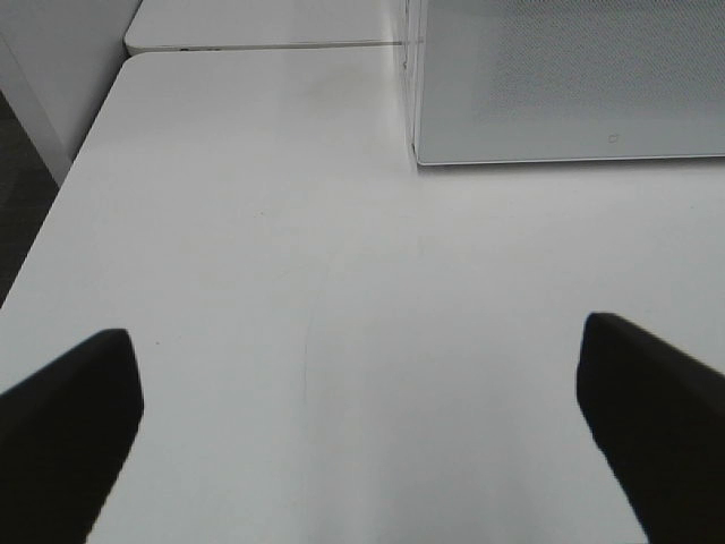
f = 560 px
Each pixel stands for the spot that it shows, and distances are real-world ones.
dist the spot at pixel (480, 278) to the spot at pixel (530, 423)? Round it. -> 5in
How far does the spot at pixel (480, 278) lie from the point of view of this shot? Round it. -> 18in
Please tell me the depth of the spot at pixel (127, 214) as seen from the camera. Round it. -> 21in
please estimate depth for the spot at pixel (269, 432)
Round it. -> 15in
Camera-to-spot at pixel (391, 186) range? Round it. -> 21in
Please report the distance between the lens and the spot at pixel (530, 423). Round it. -> 15in
Tell me the distance between the camera and the spot at pixel (111, 504). Round it. -> 14in
What's the distance to the spot at pixel (338, 32) from the camera position? Round it. -> 29in
